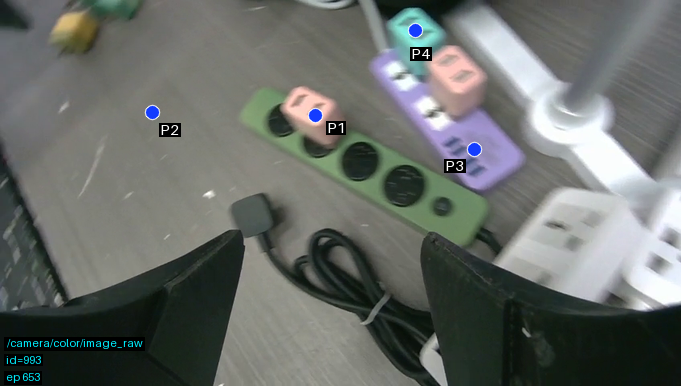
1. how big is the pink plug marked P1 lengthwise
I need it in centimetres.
about 5.5 cm
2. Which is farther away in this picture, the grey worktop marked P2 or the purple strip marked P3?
the grey worktop
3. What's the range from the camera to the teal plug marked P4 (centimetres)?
about 27.3 cm
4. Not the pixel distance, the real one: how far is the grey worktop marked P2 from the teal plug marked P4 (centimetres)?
about 32.3 cm
